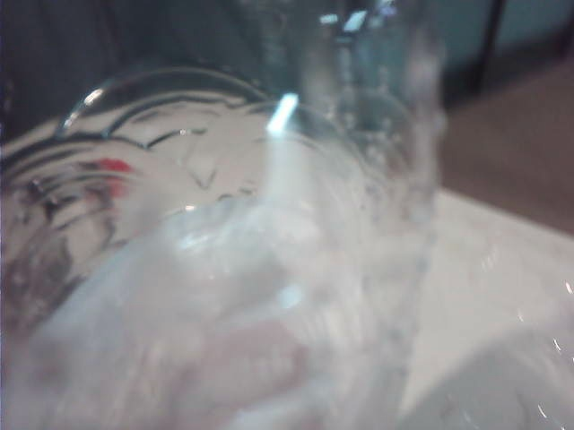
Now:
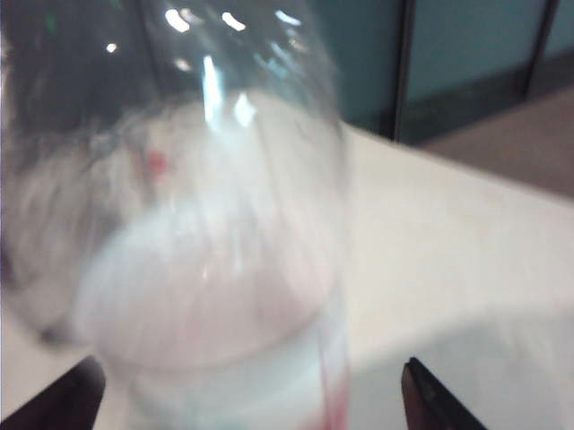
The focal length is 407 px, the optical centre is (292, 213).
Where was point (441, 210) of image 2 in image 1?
[426, 245]
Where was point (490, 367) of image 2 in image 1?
out of view
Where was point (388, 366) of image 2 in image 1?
out of view
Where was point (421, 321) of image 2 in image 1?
[417, 379]
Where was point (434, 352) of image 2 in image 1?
[434, 417]
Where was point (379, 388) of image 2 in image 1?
out of view
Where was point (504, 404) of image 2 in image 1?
out of view
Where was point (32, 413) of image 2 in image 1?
on the gripper
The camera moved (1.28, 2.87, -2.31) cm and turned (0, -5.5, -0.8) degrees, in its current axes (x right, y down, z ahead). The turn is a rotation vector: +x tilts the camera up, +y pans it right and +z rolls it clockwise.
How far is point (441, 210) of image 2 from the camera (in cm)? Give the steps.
Match in image 1: (426, 245)
Lens distortion: small
With the camera's turn undone = (426, 245) rotated by (0, 5.5, 0.8) degrees = (470, 248)
Shift in y = 248 − 210 = 38 px
Pixels from centre = 248 − 213 = 35 px
Depth = (focal length × move down − pixels from centre × move ahead) / shift = (407 × 2.87 − 35 × (-2.31)) / 38 = (1168.09 − (-80.85)) / 38 = 1248.94 / 38 = 32.9 cm
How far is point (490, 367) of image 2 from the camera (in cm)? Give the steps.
Match in image 1: out of view, so can't triangulate
Depth ≈ 21.2 cm
